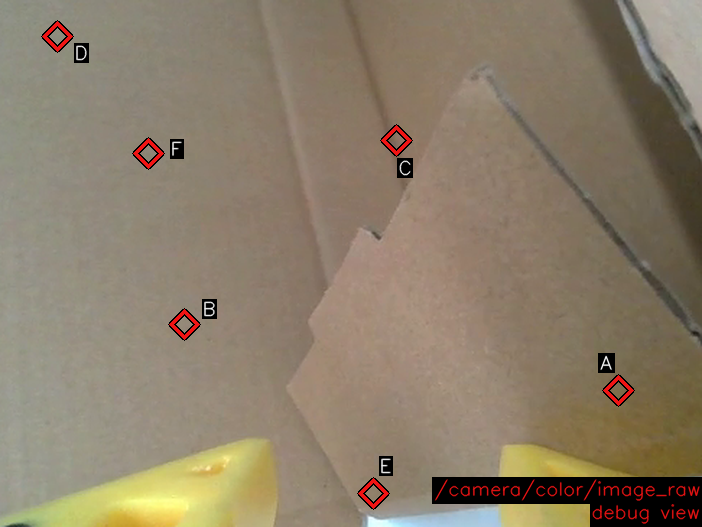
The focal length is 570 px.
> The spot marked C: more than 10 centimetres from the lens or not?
yes
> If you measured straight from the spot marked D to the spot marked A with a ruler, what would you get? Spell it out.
twenty-six centimetres
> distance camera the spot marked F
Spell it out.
twenty-three centimetres
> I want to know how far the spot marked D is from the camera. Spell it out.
twenty-five centimetres
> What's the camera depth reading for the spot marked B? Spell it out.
twenty-one centimetres
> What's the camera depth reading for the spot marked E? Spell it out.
seventeen centimetres
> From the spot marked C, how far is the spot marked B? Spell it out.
twelve centimetres
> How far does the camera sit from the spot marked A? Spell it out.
seven centimetres
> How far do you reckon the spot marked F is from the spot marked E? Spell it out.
sixteen centimetres
